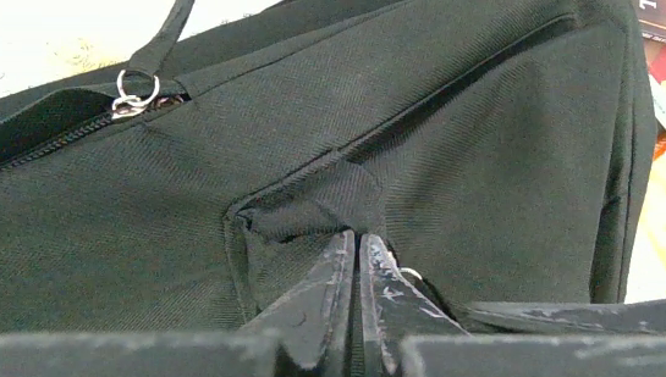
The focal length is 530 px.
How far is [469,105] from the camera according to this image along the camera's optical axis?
0.190 meters

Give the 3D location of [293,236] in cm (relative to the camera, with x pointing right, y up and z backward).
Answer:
(-1.2, -1.5, -16.3)

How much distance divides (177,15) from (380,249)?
19.7cm

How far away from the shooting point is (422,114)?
0.594 feet

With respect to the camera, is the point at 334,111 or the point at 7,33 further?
the point at 7,33

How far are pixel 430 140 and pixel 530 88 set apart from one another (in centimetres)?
5.0

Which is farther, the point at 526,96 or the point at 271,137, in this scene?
the point at 526,96

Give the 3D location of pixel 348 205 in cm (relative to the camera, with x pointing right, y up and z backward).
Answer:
(0.5, -0.5, -15.9)

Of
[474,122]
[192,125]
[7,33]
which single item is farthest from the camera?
[7,33]

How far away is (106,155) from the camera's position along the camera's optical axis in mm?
157

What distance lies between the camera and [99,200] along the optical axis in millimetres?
160

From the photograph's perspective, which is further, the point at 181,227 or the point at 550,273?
the point at 550,273

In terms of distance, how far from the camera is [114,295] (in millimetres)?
172

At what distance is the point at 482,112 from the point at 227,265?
0.347 ft

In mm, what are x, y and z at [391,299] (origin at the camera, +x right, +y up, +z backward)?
(10, -20, -92)

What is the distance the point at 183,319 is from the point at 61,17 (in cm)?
16.9

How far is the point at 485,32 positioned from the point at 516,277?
0.306 feet

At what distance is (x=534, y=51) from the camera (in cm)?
19.9

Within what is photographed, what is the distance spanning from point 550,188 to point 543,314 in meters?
0.081

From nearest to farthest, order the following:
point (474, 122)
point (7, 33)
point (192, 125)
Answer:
point (192, 125), point (474, 122), point (7, 33)

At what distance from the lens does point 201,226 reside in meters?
0.168

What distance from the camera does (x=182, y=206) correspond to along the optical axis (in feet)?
0.540

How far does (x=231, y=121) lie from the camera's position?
162 millimetres
